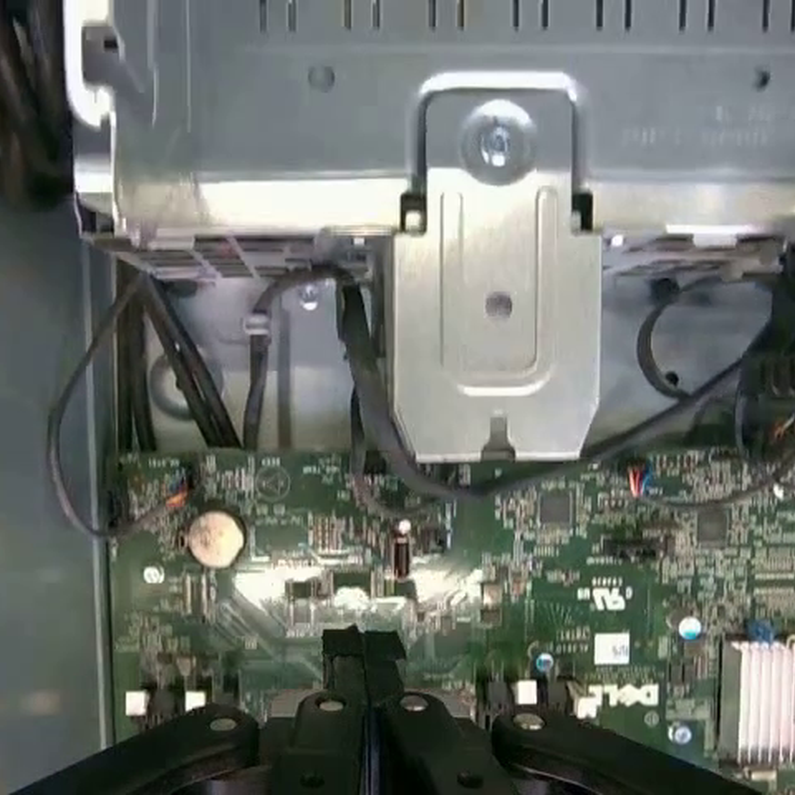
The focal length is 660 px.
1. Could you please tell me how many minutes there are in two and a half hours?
150 minutes
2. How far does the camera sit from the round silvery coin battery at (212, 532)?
9 inches
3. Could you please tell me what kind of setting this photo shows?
Inside a computer case
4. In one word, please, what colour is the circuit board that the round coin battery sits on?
Green
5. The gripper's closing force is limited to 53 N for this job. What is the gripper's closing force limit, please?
53 N
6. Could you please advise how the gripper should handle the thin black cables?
Move them gently and avoid pulling on their connectors.
